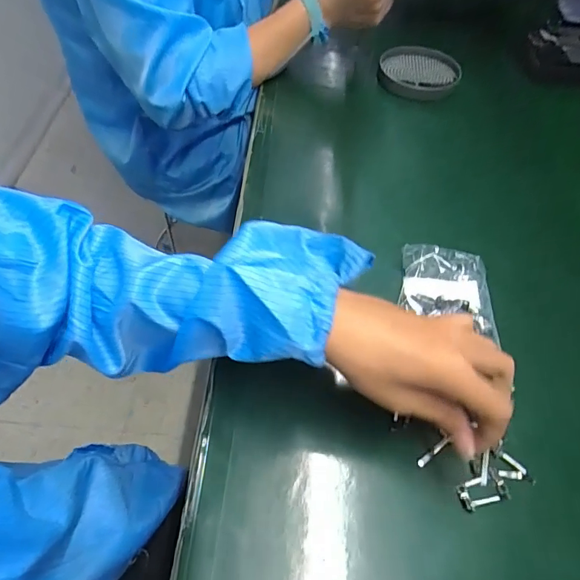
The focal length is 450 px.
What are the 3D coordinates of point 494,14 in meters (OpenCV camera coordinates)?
(0.410, -0.552, 0.896)

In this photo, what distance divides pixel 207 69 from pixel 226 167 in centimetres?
24.7

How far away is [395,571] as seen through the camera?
29.3 cm

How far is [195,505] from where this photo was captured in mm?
306

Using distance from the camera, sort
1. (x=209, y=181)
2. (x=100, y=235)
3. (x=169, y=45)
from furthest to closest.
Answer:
(x=209, y=181), (x=169, y=45), (x=100, y=235)

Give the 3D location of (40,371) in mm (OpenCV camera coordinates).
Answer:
(-612, 200, 1100)

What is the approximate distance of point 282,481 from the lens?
1.046 feet

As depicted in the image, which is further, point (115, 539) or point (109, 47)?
point (109, 47)

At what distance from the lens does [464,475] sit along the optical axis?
328mm

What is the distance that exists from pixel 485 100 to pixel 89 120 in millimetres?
710

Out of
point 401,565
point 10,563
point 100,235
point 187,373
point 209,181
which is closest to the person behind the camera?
point 10,563

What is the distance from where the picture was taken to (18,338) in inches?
11.20

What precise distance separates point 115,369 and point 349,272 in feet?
0.605

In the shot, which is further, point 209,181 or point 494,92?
point 209,181

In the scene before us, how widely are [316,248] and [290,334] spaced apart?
0.092 m

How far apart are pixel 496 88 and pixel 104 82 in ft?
2.142

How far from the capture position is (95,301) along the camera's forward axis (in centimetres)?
31.4

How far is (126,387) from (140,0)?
881mm

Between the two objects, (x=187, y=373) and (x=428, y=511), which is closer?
(x=428, y=511)

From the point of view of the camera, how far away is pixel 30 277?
29.9 cm

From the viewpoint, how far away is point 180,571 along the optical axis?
28.6 cm

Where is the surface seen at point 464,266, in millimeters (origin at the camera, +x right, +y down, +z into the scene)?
(168, -22, 432)

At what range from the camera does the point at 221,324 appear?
288 mm
